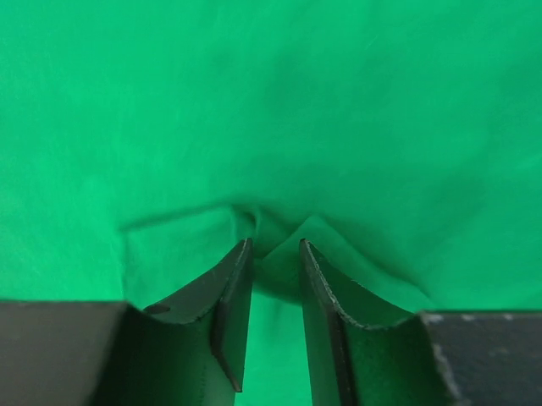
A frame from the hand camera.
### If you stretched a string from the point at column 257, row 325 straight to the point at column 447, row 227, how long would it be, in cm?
10.8 cm.

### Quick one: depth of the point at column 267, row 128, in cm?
14.9 cm.

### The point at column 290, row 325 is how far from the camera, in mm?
177 mm.

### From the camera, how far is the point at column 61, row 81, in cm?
16.0 cm.

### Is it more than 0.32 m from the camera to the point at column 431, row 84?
No.

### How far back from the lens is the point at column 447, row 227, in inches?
5.8 in.

